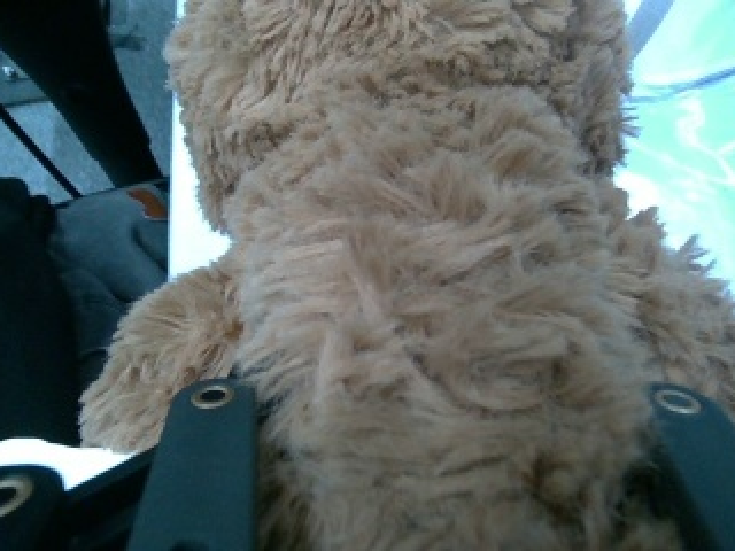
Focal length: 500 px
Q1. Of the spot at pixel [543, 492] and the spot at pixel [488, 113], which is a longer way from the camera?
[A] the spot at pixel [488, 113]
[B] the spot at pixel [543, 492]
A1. A

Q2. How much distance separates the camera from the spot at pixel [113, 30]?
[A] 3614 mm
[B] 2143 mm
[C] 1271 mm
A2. C

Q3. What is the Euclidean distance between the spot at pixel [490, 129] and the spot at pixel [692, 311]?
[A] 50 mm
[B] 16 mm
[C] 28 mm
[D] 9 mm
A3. A

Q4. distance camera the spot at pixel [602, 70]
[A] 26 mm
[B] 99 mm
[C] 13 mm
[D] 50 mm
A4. B

